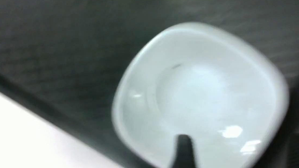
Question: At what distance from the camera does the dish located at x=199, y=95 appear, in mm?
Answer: About 217 millimetres from the camera.

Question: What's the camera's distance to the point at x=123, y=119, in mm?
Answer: Estimated at 205 millimetres.

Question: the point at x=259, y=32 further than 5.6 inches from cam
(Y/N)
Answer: Y

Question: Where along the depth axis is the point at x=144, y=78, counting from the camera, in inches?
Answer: About 8.1 inches.

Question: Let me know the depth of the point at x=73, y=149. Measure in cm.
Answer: 23.3 centimetres, roughly.

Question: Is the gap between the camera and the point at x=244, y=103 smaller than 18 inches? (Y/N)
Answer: Y

